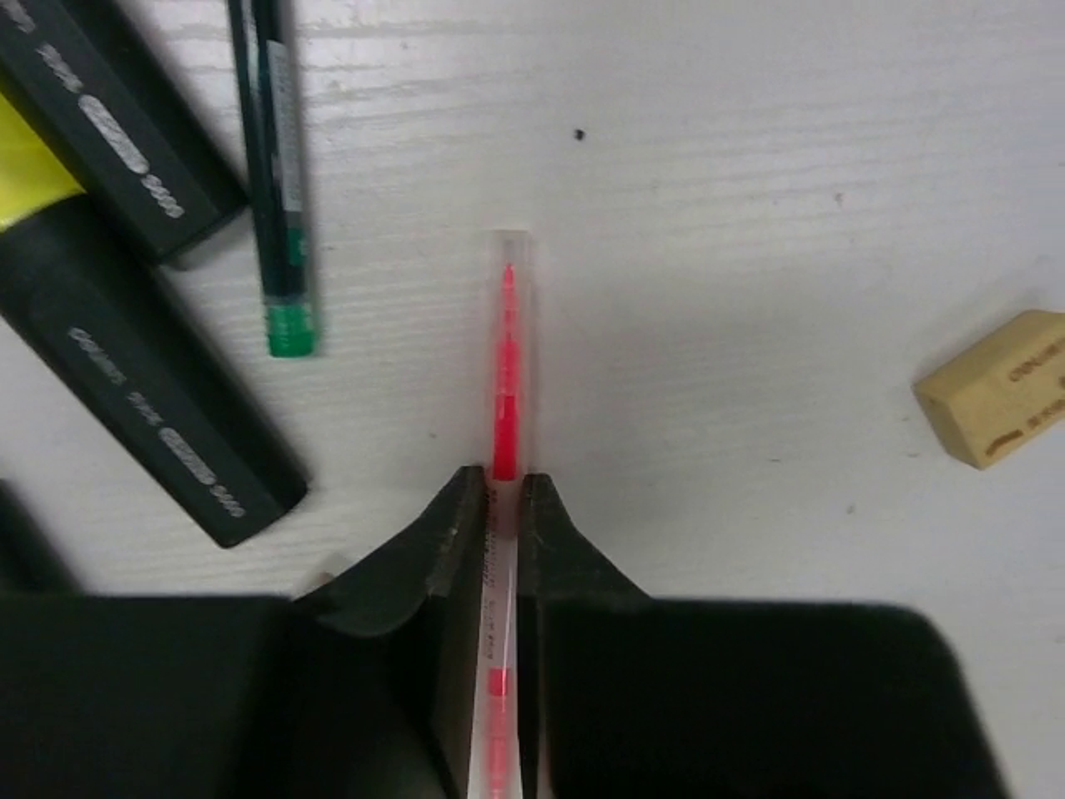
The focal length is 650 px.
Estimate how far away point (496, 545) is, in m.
0.152
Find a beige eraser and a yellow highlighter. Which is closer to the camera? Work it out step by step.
Beige eraser: at (995, 395), depth ≈ 14.1 cm
Yellow highlighter: at (94, 312), depth ≈ 11.9 cm
Compare the depths: 11.9 < 14.1
Answer: yellow highlighter
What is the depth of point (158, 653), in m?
0.033
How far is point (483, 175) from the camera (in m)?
0.132
